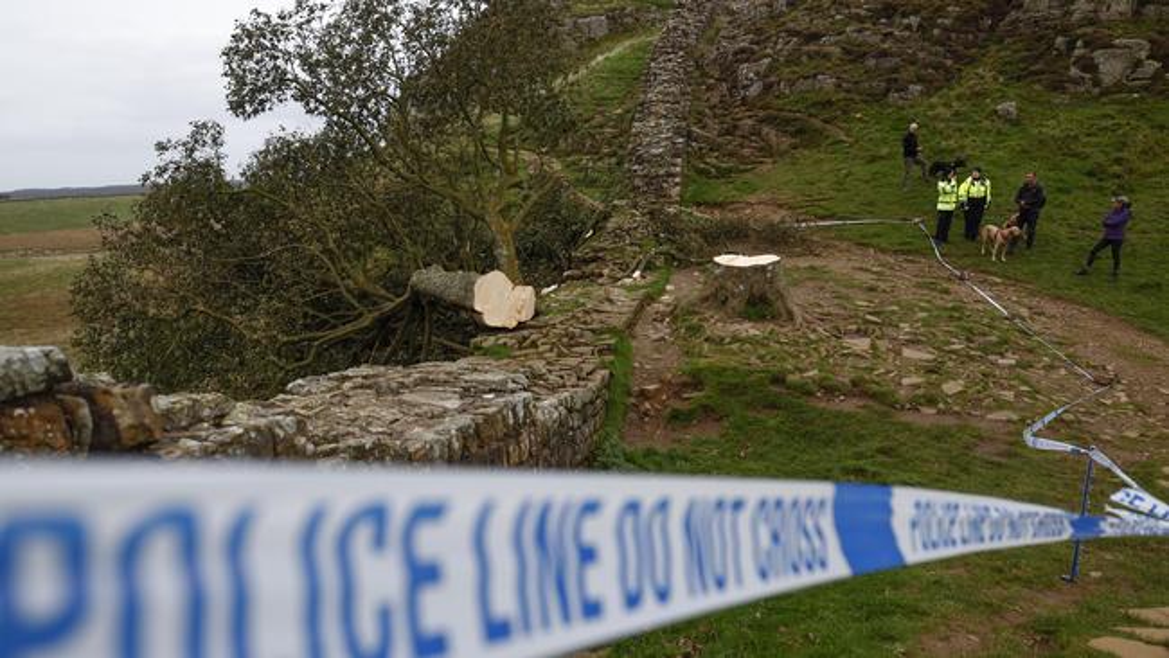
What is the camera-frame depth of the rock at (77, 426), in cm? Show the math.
Edges: (68, 394), (87, 452)
True size across the line of sight ≈ 31.1 cm
Size in the image = √((87 - 68)² + (452 - 394)²) = 61 px
Focal length ≈ 730 px
Depth = focal length · true size / size in the image = 730 · 31.1 / 61 = 372.2 cm
